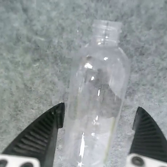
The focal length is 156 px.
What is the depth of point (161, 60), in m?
0.14
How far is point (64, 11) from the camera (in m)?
0.12
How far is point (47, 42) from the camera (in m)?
0.13
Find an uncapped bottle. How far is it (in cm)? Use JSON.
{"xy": [98, 77], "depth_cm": 13.4}
